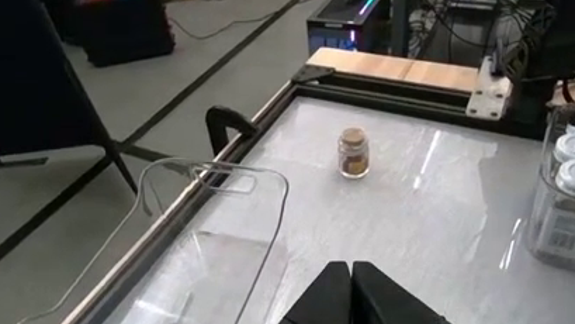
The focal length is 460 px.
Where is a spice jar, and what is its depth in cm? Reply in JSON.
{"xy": [353, 140], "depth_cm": 59.7}
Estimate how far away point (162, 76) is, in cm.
281.6
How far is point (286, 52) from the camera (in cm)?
289.4
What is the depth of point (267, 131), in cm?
72.6
